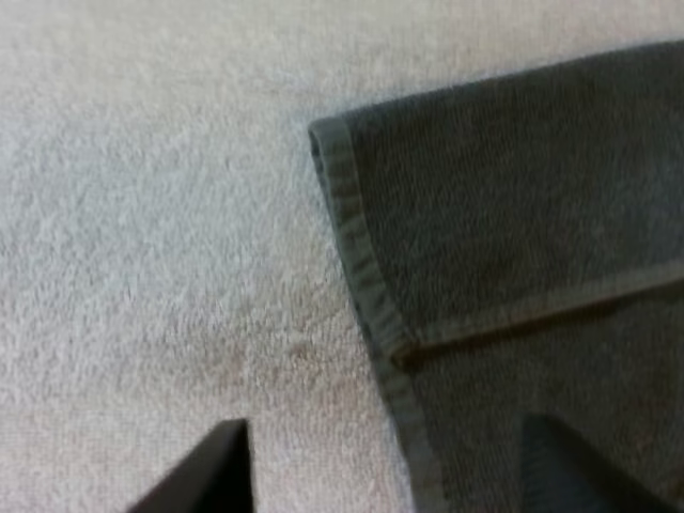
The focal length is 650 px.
camera depth of the surface at x=158, y=494	0.075 m
camera depth of the surface at x=61, y=410	0.225 m
camera depth of the surface at x=315, y=354	0.237 m
camera depth of the surface at x=119, y=120	0.248 m
